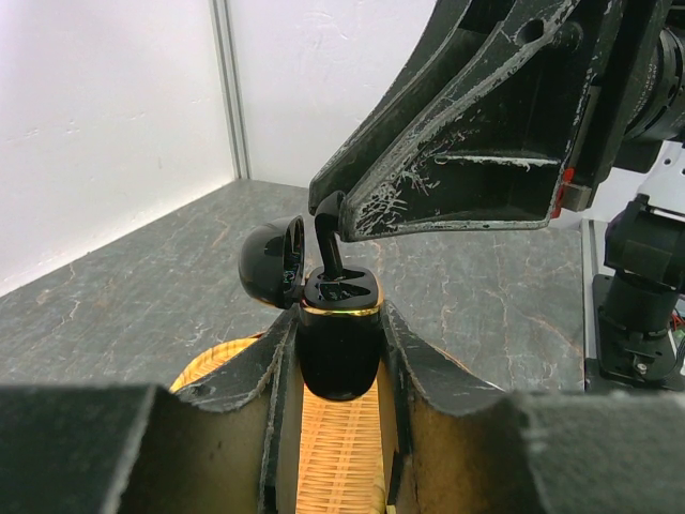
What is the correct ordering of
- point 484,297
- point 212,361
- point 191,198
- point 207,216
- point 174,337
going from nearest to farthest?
point 212,361 → point 174,337 → point 484,297 → point 207,216 → point 191,198

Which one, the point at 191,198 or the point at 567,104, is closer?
the point at 567,104

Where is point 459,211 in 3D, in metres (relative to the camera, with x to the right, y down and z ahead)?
(0.039, -0.017, 0.149)

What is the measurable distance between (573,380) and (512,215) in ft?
1.107

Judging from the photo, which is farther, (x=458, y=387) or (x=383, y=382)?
(x=383, y=382)

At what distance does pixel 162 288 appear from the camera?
56.7 cm

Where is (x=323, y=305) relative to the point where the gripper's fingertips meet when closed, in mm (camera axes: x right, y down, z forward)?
(-5, -6, -39)

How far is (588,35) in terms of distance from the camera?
0.130m

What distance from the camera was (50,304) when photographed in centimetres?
53.8

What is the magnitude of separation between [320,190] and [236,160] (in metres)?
0.900

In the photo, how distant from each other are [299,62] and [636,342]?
73.0 cm

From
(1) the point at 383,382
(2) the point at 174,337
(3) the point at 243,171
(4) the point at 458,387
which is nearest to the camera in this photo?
(4) the point at 458,387

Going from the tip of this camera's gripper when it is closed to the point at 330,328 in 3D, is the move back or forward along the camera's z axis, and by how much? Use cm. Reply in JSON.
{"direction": "back", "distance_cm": 4.1}

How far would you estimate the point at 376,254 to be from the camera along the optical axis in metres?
0.643

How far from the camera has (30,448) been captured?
0.100 feet

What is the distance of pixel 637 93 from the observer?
14.2 centimetres

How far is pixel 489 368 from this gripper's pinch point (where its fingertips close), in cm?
33.1

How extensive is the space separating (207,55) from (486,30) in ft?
2.729

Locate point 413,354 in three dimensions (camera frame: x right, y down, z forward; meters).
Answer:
(0.015, 0.022, 0.098)

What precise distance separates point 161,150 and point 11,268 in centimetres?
31.8

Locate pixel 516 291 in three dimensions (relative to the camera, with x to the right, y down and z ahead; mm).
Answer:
(221, 44, 551)

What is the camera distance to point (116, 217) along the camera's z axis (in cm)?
73.0

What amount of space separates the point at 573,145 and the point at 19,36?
2.295ft

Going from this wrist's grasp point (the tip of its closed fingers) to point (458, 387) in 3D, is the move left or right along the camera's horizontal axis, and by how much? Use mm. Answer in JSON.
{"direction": "right", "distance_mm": 22}

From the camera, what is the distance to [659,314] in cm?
43.5

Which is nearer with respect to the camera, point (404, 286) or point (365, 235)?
point (365, 235)

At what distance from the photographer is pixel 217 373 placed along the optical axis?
87 millimetres
